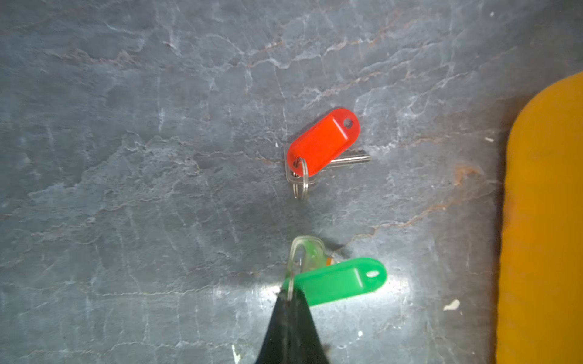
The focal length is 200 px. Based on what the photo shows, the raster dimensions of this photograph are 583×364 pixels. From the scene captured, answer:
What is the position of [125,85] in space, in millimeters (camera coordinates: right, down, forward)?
(-94, -53, 116)

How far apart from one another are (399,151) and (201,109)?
0.402 ft

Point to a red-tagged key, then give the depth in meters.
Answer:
[322, 142], 0.121 meters

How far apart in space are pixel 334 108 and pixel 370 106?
23 millimetres

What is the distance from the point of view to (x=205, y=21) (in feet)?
0.383

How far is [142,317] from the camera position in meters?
0.125

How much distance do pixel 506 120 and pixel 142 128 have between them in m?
0.225

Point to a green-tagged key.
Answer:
(341, 281)

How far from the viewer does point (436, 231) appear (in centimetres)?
13.2

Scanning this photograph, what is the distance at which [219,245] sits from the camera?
12.5 centimetres

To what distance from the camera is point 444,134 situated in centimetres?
12.9

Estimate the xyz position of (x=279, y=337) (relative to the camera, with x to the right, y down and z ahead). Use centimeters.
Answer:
(-0.3, 4.7, 6.6)

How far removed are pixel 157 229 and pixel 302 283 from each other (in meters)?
0.091

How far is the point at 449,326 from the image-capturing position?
0.447ft

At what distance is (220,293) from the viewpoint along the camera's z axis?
126 mm

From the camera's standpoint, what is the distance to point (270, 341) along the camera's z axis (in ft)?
0.210
